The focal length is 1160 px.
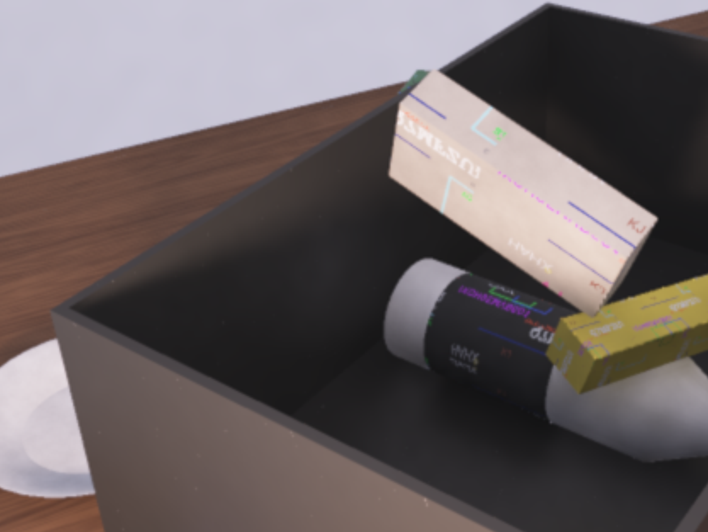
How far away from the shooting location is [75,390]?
755mm

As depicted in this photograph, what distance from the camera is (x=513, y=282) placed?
3.597ft

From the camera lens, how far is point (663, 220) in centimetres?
112.9

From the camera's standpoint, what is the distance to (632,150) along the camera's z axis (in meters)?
1.113

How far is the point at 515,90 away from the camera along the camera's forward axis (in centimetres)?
109.2

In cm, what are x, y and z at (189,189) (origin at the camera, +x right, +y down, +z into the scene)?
(-18.0, -8.4, 128.8)

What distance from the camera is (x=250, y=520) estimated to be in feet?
2.272

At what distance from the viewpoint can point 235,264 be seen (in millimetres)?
841

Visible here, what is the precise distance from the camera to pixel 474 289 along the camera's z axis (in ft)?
3.081

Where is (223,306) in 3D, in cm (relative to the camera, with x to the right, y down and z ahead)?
(-9.4, 2.9, 84.5)
